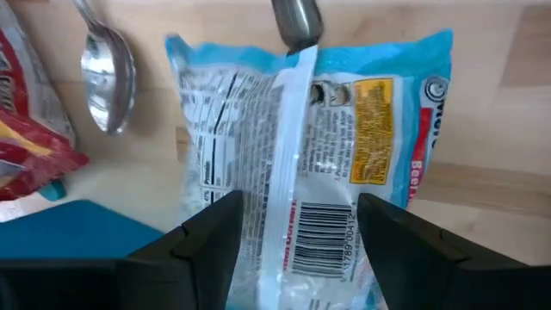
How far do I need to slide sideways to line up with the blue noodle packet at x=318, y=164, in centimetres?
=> right 0.6 cm
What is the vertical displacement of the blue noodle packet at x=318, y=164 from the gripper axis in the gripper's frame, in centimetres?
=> up 1.5 cm
